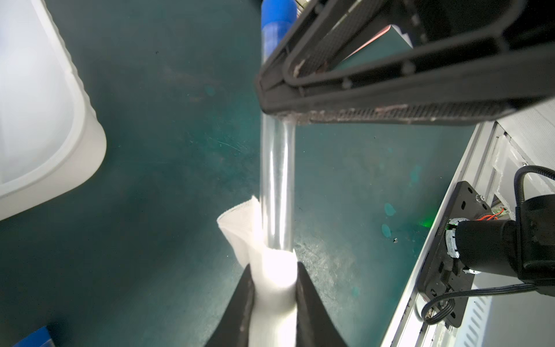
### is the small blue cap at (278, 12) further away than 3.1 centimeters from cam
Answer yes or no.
yes

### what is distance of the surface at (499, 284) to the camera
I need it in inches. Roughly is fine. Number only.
11

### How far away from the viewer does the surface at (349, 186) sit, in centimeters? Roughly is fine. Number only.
26

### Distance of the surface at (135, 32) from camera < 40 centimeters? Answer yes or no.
yes

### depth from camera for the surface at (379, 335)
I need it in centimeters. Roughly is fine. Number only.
22

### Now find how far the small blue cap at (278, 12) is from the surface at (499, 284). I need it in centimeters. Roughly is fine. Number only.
45

